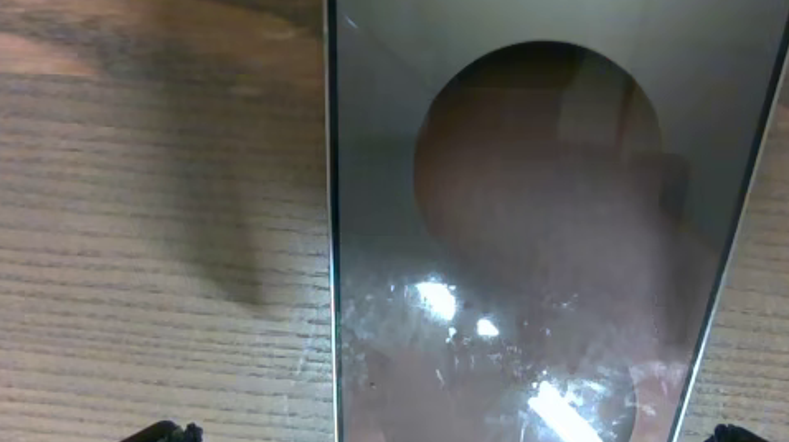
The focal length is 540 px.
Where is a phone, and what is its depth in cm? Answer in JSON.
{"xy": [552, 94], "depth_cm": 10.1}
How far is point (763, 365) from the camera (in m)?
0.123
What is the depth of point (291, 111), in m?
0.104
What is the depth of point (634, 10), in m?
0.095
